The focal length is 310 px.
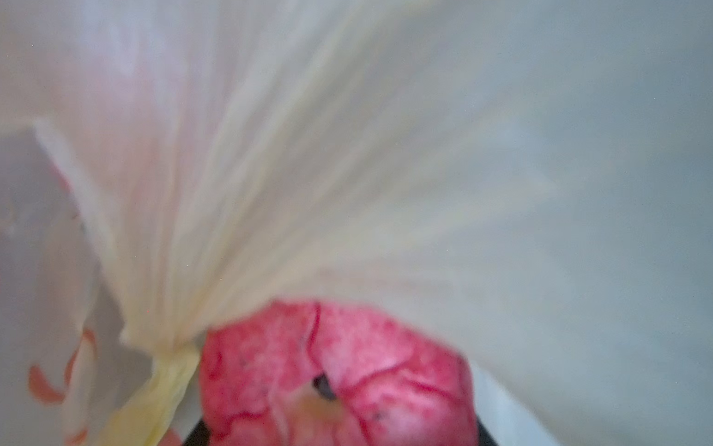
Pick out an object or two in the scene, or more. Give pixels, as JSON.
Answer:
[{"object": "pink-red apple", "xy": [339, 400]}]

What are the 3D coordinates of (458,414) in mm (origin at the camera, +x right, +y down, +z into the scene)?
(20, 35, 64)

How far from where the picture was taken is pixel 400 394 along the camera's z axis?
64 mm

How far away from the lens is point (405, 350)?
0.219 feet

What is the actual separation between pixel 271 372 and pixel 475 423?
43mm

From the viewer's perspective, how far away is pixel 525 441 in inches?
5.60

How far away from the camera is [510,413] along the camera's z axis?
14.3cm

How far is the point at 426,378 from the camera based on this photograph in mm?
65

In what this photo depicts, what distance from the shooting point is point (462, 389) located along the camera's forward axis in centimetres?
6.6

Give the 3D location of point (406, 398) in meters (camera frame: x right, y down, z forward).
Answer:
(0.010, 0.032, 0.063)

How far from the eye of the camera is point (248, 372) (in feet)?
0.21

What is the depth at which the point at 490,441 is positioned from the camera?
6.7 centimetres
